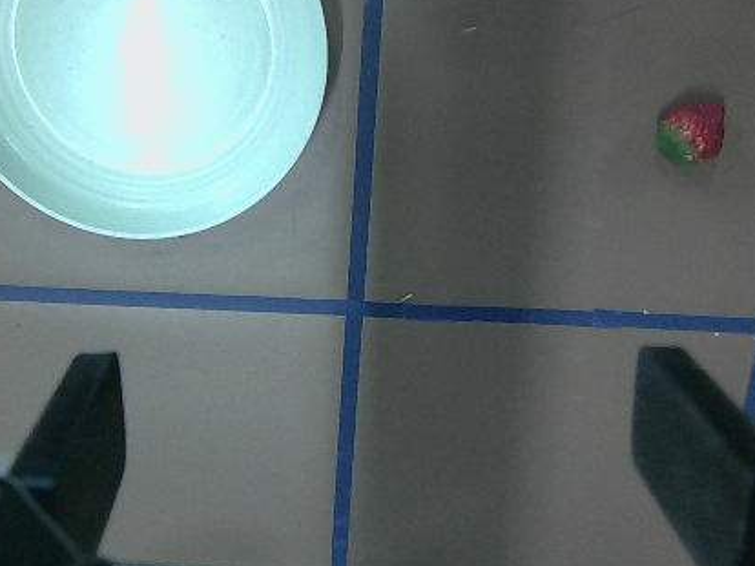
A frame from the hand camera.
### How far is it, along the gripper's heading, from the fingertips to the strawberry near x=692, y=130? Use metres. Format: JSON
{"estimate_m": 0.280}

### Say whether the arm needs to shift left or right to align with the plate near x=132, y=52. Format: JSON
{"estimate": "left"}

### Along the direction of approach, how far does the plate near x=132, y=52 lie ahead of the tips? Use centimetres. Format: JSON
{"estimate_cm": 29.8}

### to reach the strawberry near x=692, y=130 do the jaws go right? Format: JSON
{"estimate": true}

